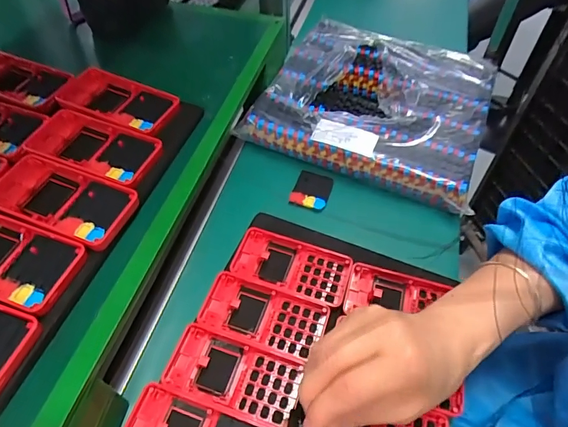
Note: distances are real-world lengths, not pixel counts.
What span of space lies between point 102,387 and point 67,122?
10.57 inches

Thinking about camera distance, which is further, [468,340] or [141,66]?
[141,66]

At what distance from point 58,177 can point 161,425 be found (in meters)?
0.24

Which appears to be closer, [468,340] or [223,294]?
[468,340]

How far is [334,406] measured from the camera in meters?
0.25

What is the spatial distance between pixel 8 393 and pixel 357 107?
488mm

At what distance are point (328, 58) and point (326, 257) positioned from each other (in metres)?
0.34

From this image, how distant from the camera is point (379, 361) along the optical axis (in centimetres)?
25.4

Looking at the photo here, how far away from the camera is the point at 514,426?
346mm

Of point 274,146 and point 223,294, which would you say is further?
point 274,146

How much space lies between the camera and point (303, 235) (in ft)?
1.60

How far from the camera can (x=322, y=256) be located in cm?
45.8

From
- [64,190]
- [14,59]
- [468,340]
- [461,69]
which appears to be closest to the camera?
[468,340]

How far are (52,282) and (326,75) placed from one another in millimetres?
444

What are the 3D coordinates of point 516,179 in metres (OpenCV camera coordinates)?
(0.603, -0.088, 1.064)

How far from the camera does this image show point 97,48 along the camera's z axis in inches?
21.83

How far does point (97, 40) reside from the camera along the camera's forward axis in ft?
1.83

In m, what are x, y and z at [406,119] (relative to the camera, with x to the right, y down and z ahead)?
(0.159, -0.123, 0.535)

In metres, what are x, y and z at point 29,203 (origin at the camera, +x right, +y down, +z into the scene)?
(-0.232, -0.009, 0.375)

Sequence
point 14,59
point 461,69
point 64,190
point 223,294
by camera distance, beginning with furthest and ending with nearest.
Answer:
point 461,69 → point 14,59 → point 223,294 → point 64,190

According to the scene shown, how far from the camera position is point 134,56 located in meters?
0.56

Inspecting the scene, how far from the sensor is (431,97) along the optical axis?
0.58 meters

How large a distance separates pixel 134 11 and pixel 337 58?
30.6cm
